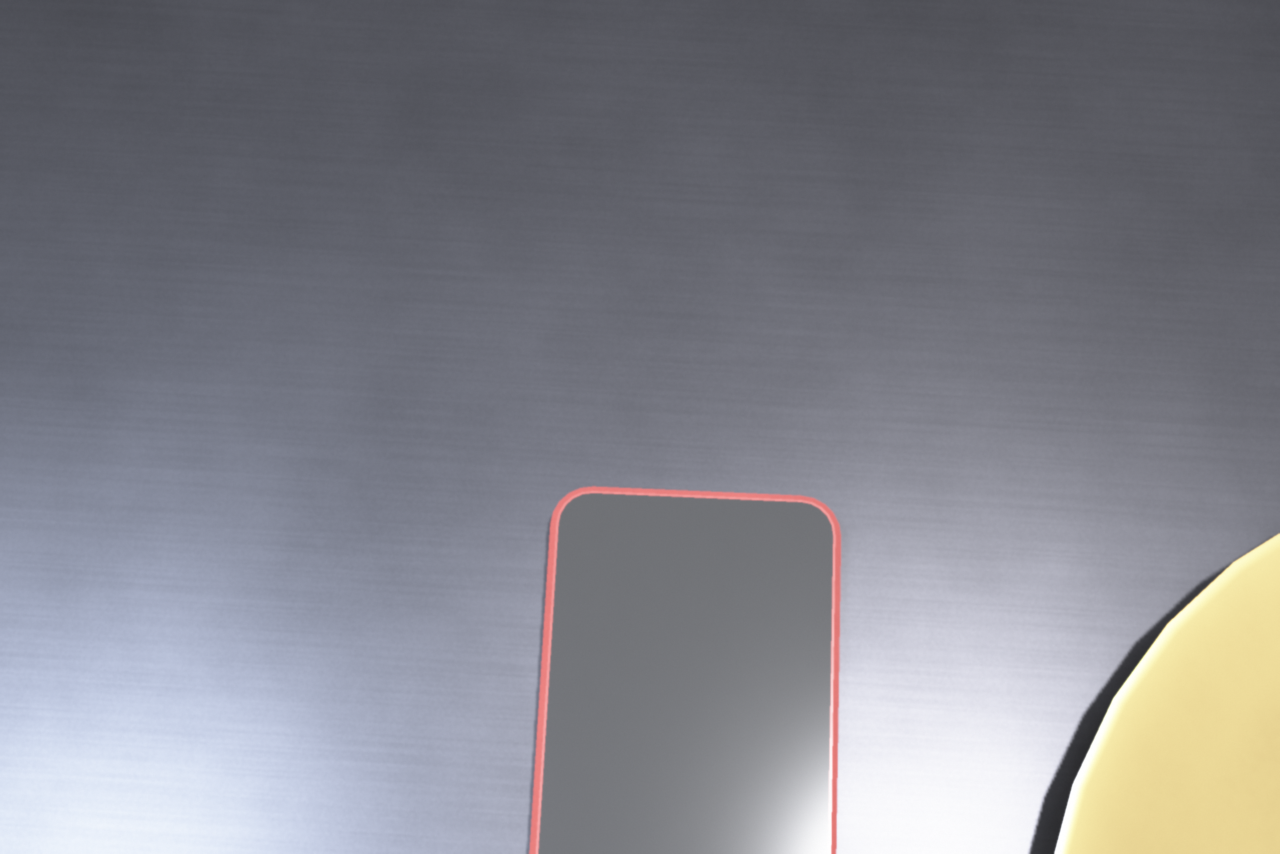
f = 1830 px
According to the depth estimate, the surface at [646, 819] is 0.411 m from the camera.
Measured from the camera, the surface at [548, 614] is 0.426 m away.
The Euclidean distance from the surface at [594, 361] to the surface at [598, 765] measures 0.101 m.
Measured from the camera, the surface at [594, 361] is 0.453 m away.
